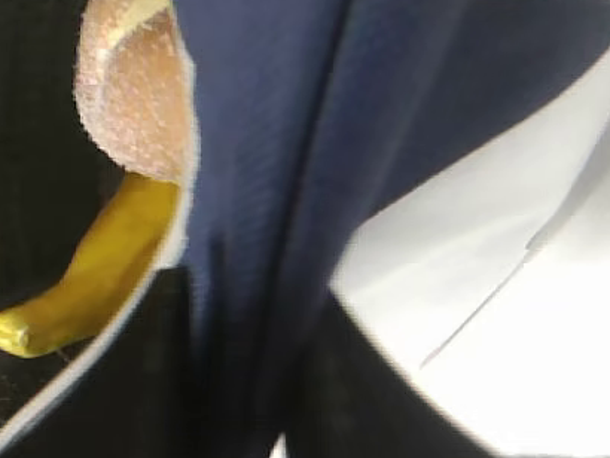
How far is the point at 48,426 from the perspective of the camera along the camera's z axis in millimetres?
75

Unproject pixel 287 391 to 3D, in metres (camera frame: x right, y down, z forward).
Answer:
(-0.002, 0.022, 0.102)

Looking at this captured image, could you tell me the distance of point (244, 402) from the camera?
100 mm

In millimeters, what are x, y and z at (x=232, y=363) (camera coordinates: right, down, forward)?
(-10, 18, 98)

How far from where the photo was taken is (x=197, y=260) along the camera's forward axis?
10.1 centimetres

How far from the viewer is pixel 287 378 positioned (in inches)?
3.95

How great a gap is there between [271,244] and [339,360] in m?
0.016

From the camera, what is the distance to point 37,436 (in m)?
0.074

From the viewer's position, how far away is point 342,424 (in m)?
0.078

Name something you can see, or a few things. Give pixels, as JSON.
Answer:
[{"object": "bread", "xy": [136, 75]}]

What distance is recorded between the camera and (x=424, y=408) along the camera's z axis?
80 mm

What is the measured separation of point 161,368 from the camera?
0.286 ft

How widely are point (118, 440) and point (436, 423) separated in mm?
32

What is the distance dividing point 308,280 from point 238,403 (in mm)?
20
